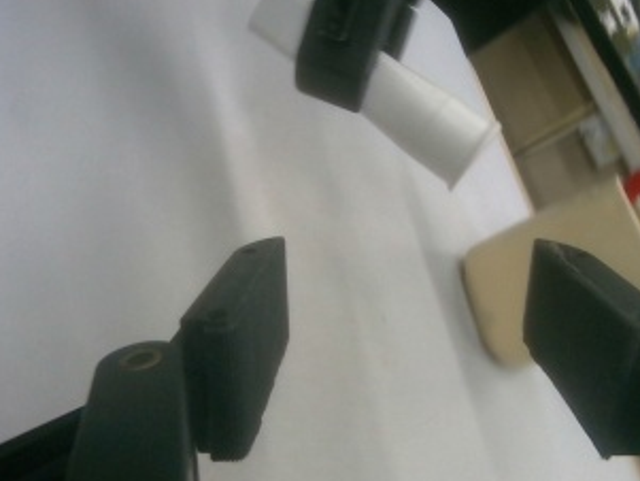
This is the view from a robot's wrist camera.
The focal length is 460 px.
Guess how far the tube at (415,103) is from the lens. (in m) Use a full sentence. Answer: The depth at the tube at (415,103) is 0.148 metres.
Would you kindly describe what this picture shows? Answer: Dark gripper fingers are seen over a white, slightly creased surface, with a white cylindrical object held by a black piece at the top and a rounded beige object on the right.
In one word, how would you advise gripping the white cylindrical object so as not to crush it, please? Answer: Gently
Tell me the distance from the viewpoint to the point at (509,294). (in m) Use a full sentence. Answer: The estimated depth of the point at (509,294) from the camera is 0.271 metres.
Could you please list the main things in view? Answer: Dark gripper fingers, white tube, beige object, white surface
